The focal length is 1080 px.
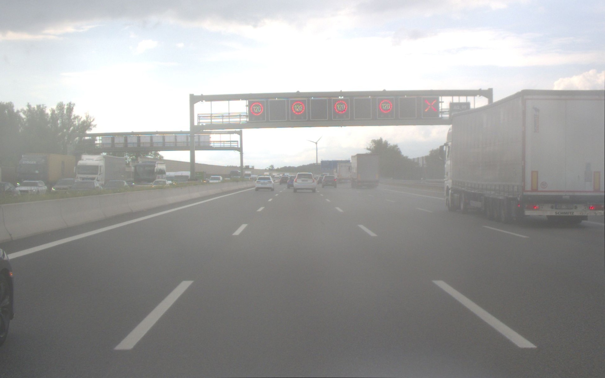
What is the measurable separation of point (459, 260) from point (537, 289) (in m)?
4.97

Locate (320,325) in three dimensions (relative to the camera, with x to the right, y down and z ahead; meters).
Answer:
(0.20, 1.41, 10.92)

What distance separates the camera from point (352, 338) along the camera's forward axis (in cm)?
1014

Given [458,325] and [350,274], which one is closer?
[458,325]

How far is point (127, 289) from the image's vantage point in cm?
1418

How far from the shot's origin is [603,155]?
30.1 metres

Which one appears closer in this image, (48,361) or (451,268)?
(48,361)

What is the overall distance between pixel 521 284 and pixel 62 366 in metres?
8.25

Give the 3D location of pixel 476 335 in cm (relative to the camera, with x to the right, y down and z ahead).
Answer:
(169, 143, 1038)

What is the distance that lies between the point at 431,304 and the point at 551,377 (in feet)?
14.7

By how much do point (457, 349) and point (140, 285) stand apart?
6383mm

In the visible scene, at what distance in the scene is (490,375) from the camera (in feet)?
27.0

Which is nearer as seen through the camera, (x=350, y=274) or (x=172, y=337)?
(x=172, y=337)

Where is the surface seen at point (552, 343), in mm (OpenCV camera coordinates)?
(2291, 1429, 9804)

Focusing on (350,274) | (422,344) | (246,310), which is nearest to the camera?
(422,344)

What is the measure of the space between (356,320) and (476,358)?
7.97 ft

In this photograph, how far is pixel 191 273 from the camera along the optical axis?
1690cm

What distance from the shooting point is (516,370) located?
337 inches

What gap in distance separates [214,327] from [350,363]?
2316 millimetres

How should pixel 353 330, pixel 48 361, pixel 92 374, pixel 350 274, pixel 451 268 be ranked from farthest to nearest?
pixel 451 268, pixel 350 274, pixel 353 330, pixel 48 361, pixel 92 374

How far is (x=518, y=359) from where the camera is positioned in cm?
907

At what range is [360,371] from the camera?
27.6 ft

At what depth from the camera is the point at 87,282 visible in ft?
49.9
